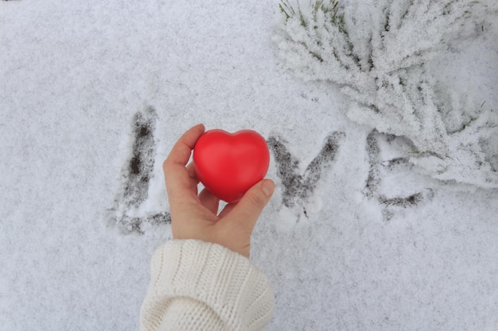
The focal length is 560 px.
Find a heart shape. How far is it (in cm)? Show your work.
Pixel: (231, 162)
Edge pixels: (195, 170), (269, 154)
Span in pixels = sqrt((269 - 195)**2 + (170 - 154)**2) = 76 px
Real span ~ 7.0 cm
Depth = focal length * real span / span in pixels = 560 * 7.0 / 76 = 51.6 cm
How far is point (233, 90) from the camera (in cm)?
62.8
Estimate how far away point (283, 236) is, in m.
0.618
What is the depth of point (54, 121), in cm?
63.3
